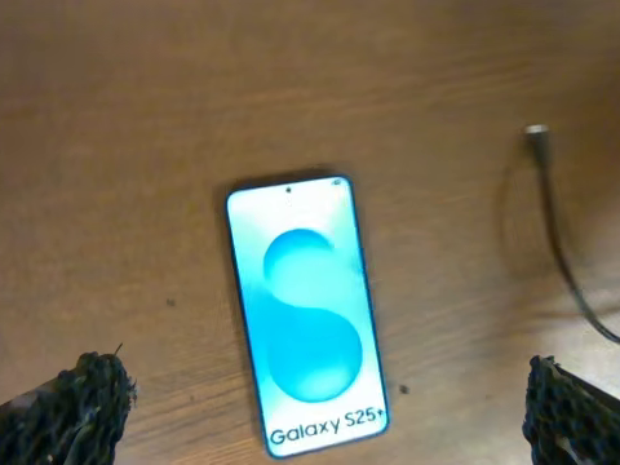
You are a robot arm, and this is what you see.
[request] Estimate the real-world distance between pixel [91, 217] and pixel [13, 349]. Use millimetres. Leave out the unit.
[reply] 80
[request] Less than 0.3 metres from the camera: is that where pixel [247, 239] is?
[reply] Yes
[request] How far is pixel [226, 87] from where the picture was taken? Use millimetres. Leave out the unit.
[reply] 245
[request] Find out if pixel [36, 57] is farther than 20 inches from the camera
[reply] No
